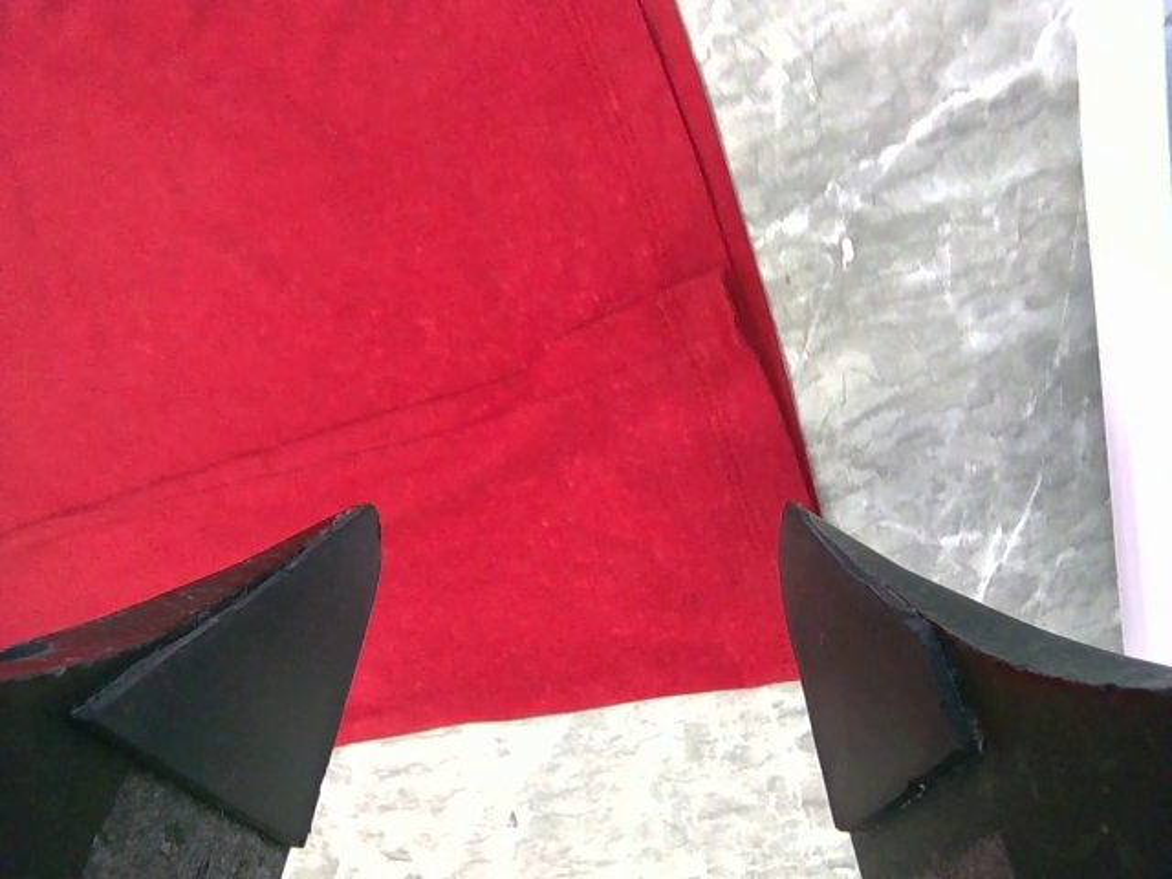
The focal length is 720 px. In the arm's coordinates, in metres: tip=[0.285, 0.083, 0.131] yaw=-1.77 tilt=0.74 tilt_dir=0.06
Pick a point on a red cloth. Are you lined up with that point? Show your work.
Red cloth: at (409, 257)
Where the gripper would land if lowered vertically: (665, 434)
Error right in the picture ≈ -0.098 m
Error up in the picture ≈ 0.066 m
Picture right, in the arm's axes = (cos(yaw), sin(yaw)) = (cos(-1.77), sin(-1.77)) = (-0.198, -0.980)
Picture up, in the arm's axes = (-sin(yaw), cos(yaw)) = (0.980, -0.198)
Move = error right × picture right + error up × picture up = -0.098 × (-0.198, -0.980) + 0.066 × (0.980, -0.198) = (0.084, 0.083) m
Target = tip + move = (0.285, 0.083) + (0.084, 0.083) = (0.369, 0.166) m
Length of the move = √(0.084² + 0.083²) = 0.118 m
Lined up (within 0.02 m)? 0.118 ≥ 0.02, so no
